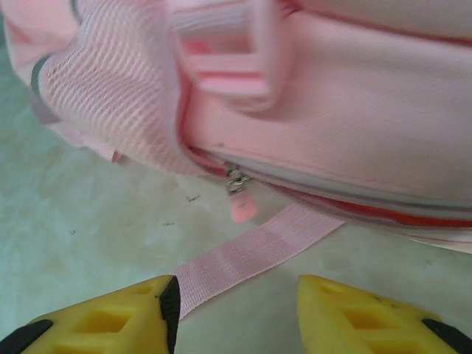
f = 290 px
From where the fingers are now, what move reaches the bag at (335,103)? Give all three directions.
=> 2.9 cm right, then 5.5 cm up, then 2.0 cm forward
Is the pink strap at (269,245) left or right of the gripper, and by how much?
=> 1.7 cm right
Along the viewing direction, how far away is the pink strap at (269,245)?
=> approx. 15.6 cm
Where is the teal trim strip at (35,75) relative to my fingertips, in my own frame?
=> 10.2 cm left, then 5.7 cm up, then 8.6 cm forward
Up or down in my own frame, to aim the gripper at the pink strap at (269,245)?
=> down
